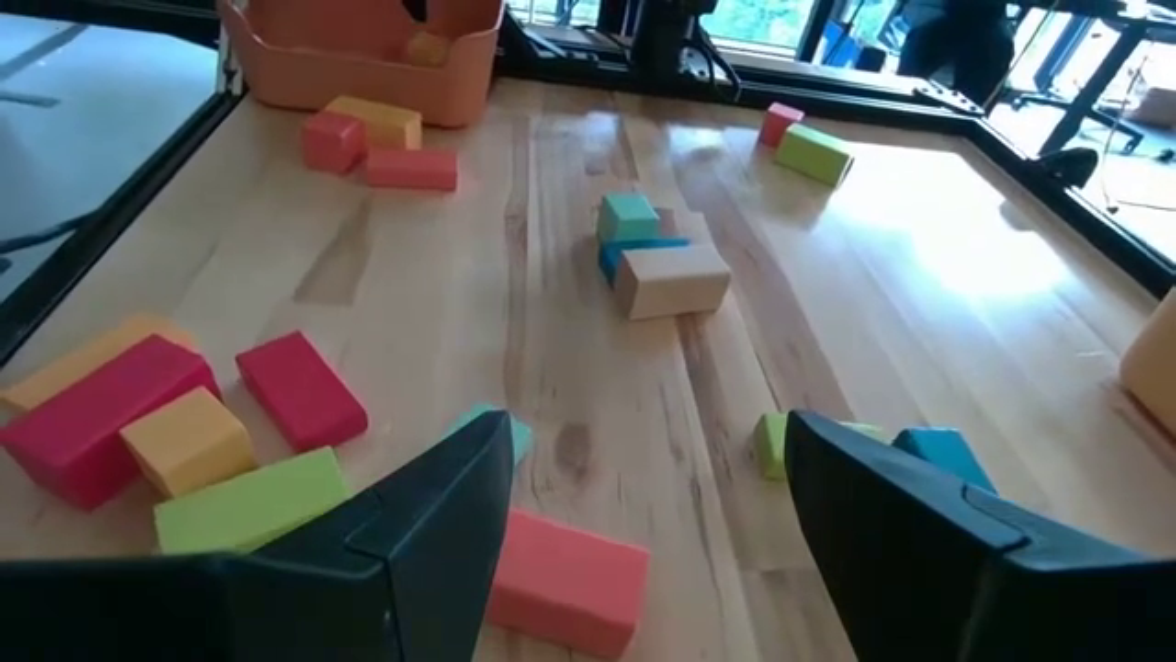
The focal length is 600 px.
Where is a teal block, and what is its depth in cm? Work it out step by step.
Location: (627, 223)
Endpoints: (598, 217), (658, 217)
Size in pixels = 658 − 598 = 60 px
Actual size ≈ 3.9 cm
Distance = focal length × actual size ÷ size in pixels = 600 × 3.9 ÷ 60 = 39.0 cm
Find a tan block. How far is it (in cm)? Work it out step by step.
Location: (671, 278)
Endpoints: (615, 286), (729, 276)
Size in pixels = √((729 − 615)² + (286 − 276)²) = 114 px
Actual size ≈ 6.6 cm
Distance = focal length × actual size ÷ size in pixels = 600 × 6.6 ÷ 114 = 34.7 cm
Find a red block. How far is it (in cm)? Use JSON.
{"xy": [63, 442], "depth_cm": 20.6}
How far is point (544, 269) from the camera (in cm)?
37.0
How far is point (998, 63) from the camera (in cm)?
241.5
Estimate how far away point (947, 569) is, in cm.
6.4
